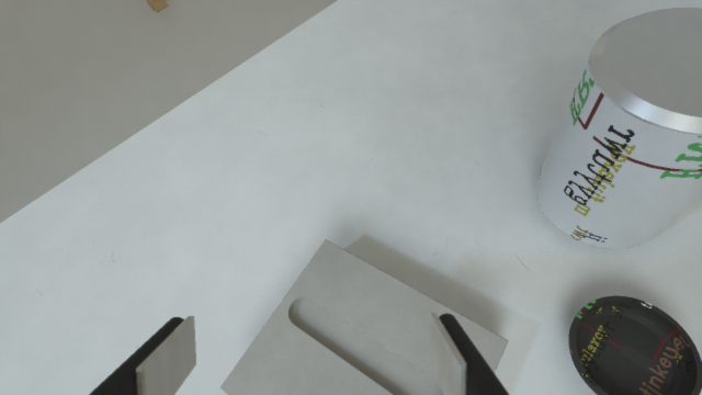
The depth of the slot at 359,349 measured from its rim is 0.6cm.
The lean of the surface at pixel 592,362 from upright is 90 degrees.
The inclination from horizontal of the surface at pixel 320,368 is 0 degrees.
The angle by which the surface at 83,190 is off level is 0 degrees.
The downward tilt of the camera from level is 57 degrees.
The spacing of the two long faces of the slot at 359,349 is 1.7cm.
